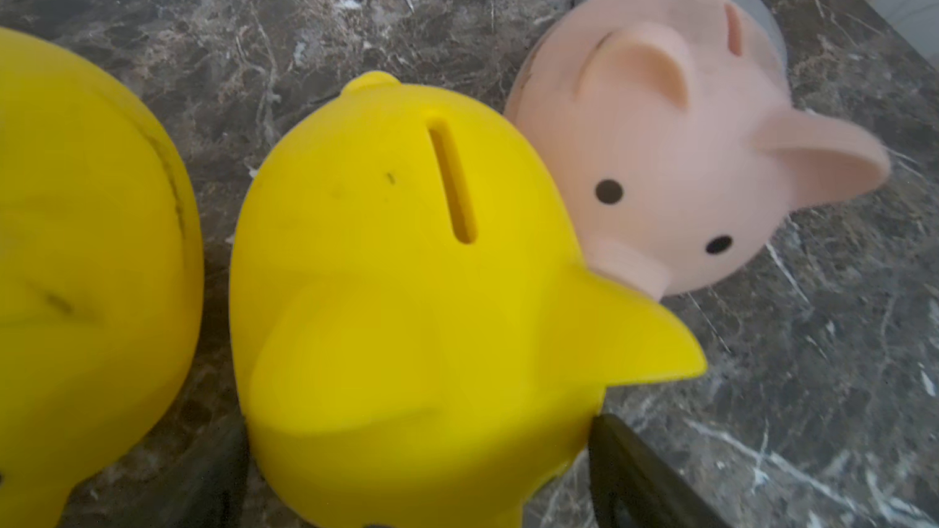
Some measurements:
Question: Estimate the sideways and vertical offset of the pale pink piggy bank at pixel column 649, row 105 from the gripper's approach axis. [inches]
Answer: Right 2.7 in and up 2.3 in

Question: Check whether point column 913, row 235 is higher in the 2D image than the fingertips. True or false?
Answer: True

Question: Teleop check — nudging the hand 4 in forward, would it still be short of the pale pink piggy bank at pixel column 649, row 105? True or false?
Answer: False

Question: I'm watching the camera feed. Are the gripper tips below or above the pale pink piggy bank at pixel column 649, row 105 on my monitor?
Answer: Below

